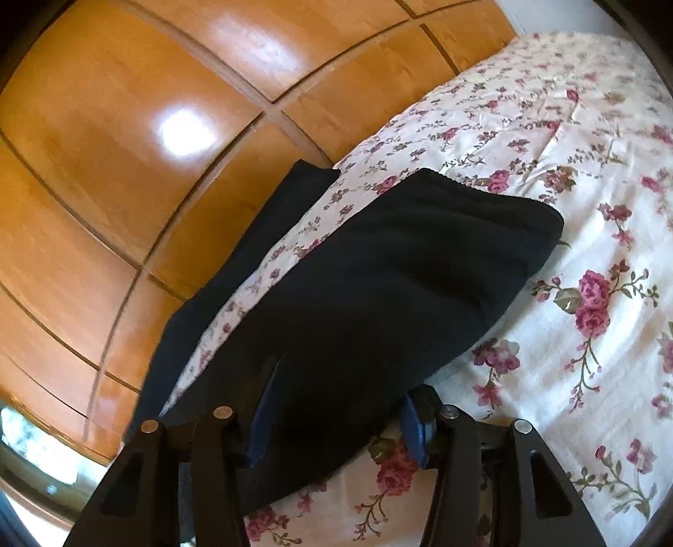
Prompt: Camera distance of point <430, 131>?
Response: 25.0 centimetres

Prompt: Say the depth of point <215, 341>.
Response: 30.2 centimetres

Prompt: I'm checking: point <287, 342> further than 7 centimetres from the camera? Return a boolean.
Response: True

